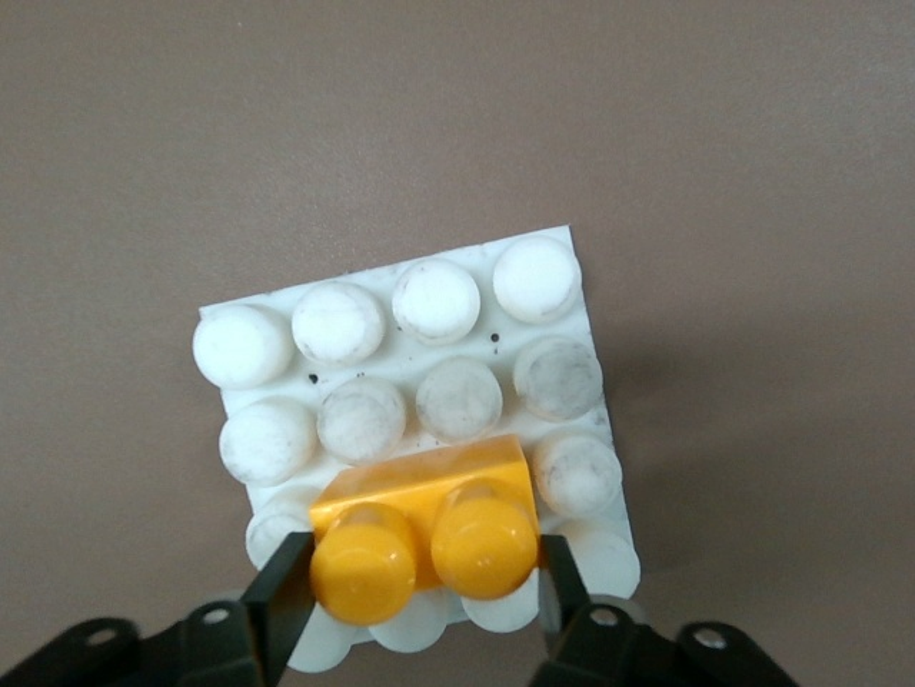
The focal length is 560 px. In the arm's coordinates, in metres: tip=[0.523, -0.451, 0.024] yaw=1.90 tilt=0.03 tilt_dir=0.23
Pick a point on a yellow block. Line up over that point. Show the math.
Yellow block: at (425, 521)
Where the gripper would land: (427, 559)
Offset right in the image ≈ 0.001 m
Offset up in the image ≈ 0.015 m
Image right, in the arm's axes = (cos(yaw), sin(yaw)) = (cos(1.90), sin(1.90)) = (-0.323, 0.946)
Image up, in the arm's axes = (-sin(yaw), cos(yaw)) = (-0.946, -0.323)
Move = offset right × image right + offset up × image up = 0.001 × (-0.323, 0.946) + 0.015 × (-0.946, -0.323) = (-0.015, -0.004) m
Goal = tip + move = (0.523, -0.451) + (-0.015, -0.004) = (0.508, -0.455) m
Length of the move = √((-0.015)² + (-0.004)²) = 0.016 m
Lined up before moving (within 0.02 m)? 0.016 < 0.02, so yes
